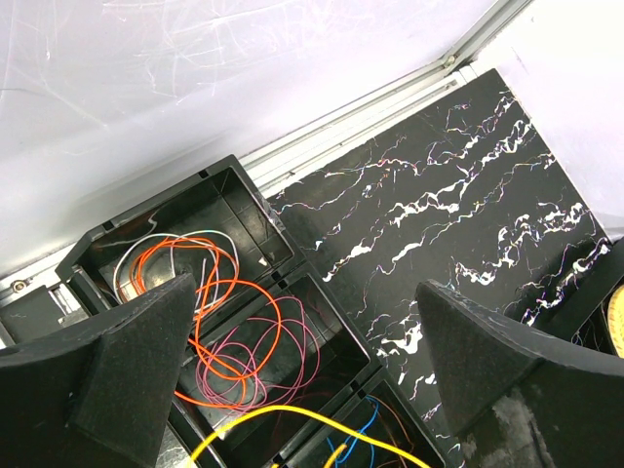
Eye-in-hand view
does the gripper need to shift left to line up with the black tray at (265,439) yes
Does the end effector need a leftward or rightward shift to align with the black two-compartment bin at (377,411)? right
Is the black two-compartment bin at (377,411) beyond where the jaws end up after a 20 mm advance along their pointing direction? yes
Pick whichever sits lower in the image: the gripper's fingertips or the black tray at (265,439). the black tray at (265,439)
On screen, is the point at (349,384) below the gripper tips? yes
